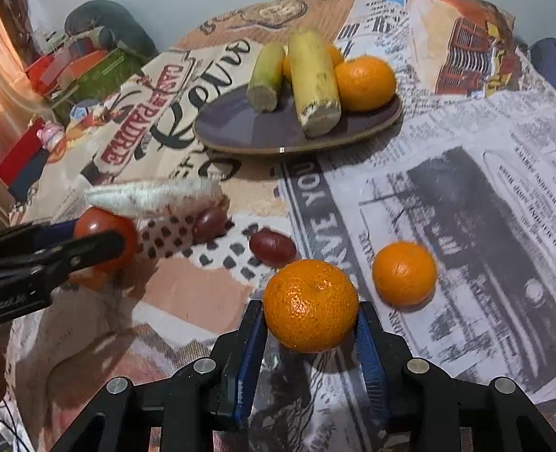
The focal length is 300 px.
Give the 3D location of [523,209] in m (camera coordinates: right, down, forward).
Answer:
(0.162, -0.013, 0.147)

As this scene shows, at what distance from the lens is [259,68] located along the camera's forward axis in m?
0.287

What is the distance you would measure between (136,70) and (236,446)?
1779 mm

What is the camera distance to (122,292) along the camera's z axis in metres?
0.190

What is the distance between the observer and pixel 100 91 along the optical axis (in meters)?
1.174

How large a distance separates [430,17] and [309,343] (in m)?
0.476

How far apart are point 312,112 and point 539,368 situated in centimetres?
22.2

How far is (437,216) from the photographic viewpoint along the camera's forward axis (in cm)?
16.7

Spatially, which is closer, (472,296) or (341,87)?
(472,296)

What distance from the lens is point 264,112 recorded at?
28.6 cm

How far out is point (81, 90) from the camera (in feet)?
3.624

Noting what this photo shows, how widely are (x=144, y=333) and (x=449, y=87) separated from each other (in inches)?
13.42

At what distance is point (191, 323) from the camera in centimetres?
16.0

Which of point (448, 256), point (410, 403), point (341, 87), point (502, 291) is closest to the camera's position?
point (410, 403)

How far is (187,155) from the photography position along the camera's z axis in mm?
274

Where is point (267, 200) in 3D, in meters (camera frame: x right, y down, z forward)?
(-0.007, -0.018, 0.207)

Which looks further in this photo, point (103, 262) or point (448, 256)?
point (103, 262)
